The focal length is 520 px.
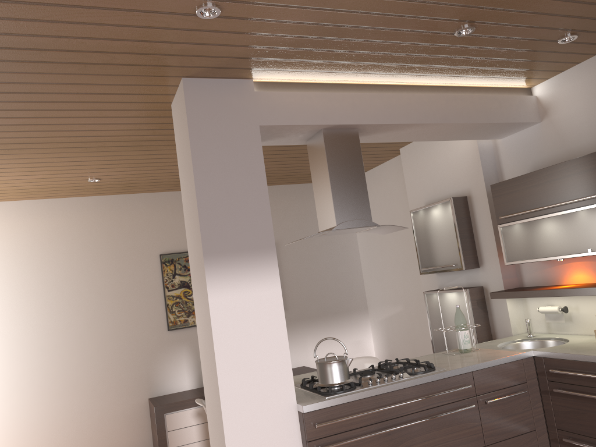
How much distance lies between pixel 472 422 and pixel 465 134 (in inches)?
77.6

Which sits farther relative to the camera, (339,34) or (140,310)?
(140,310)

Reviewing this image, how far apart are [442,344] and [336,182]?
2164 mm

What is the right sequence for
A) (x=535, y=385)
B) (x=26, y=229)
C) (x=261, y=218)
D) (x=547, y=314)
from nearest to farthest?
(x=261, y=218) → (x=535, y=385) → (x=547, y=314) → (x=26, y=229)

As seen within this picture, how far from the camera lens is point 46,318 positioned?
4.96m

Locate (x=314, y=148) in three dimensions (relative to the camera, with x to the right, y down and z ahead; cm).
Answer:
(10, -48, 325)

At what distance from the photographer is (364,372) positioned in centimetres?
316

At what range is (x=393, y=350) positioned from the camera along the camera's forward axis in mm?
5818

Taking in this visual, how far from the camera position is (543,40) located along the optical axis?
2949 mm

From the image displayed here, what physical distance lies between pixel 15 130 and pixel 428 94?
103 inches

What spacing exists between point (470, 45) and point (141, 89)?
1.84 metres

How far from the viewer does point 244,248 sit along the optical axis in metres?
2.75

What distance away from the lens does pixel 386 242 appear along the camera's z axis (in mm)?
5755

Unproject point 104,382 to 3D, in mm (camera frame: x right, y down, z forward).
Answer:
(-1898, 1555, 5062)

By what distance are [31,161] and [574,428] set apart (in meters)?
4.06

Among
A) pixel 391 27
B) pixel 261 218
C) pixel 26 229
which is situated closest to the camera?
pixel 391 27

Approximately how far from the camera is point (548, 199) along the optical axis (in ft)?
11.0

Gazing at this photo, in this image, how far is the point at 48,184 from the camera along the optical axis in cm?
458

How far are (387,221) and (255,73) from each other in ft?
10.5

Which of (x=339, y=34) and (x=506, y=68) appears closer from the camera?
(x=339, y=34)

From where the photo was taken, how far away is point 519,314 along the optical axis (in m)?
4.01

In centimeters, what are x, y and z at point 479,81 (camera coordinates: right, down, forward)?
(123, -96, 349)

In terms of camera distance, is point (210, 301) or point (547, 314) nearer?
point (210, 301)
